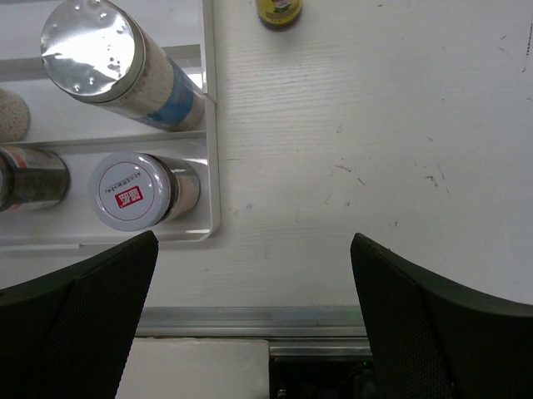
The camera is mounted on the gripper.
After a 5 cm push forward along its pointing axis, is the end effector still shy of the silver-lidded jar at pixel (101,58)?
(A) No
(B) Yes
B
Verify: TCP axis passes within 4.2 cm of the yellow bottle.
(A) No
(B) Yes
B
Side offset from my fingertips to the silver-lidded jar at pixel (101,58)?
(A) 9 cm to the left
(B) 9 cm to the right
A
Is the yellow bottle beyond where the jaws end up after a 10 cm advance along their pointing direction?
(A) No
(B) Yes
B
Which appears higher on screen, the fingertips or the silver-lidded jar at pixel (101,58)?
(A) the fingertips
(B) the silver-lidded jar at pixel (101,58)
B
